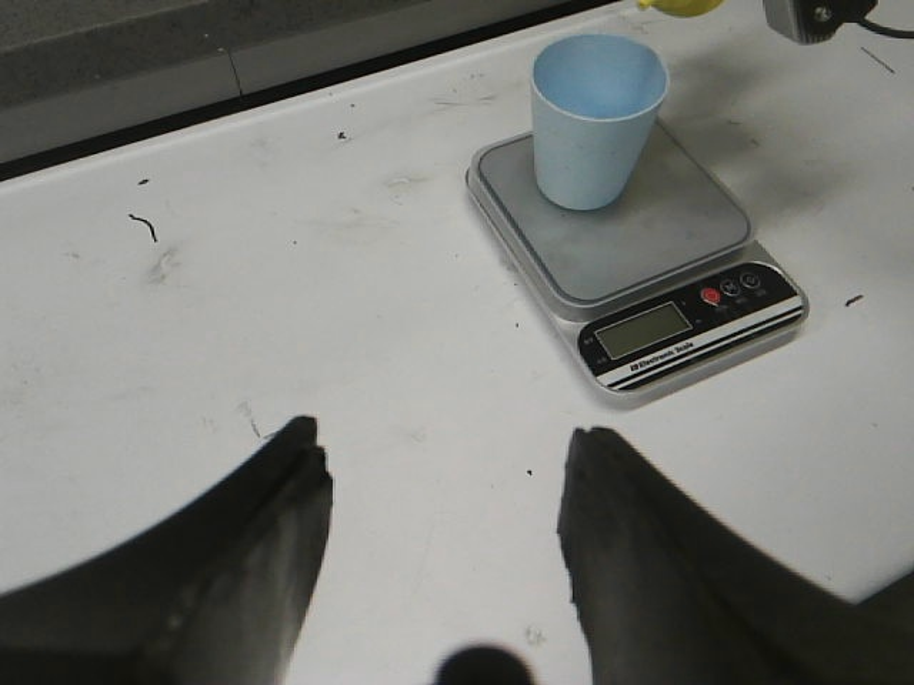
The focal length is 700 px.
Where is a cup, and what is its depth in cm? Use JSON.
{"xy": [597, 84], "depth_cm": 42.3}
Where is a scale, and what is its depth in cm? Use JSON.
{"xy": [659, 286], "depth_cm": 41.9}
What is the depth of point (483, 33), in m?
0.61
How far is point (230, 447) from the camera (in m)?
0.39
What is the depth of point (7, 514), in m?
0.37
